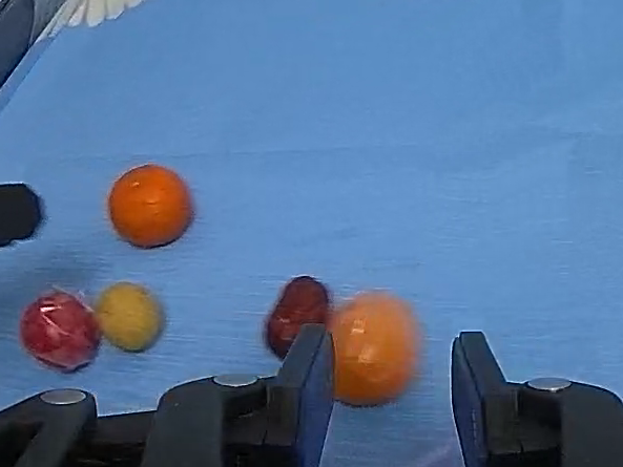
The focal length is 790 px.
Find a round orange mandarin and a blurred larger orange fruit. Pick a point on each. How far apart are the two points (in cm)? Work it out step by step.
Round orange mandarin: at (149, 204), depth ≈ 32.3 cm
Blurred larger orange fruit: at (371, 348), depth ≈ 25.4 cm
Difference in the image plane ≈ 10.6 cm
Depth difference = 32.3 - 25.4 = 6.9 cm
Distance = √(difference in the image plane² + depth difference²) = √(10.6² + 6.9²) = 12.6 cm
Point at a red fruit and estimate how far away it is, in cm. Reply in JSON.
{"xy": [59, 328], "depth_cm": 28.4}
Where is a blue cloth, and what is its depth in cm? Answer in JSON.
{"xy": [610, 132], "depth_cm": 32.4}
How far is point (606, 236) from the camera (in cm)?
29.0
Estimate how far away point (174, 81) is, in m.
0.42
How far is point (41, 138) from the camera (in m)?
0.41
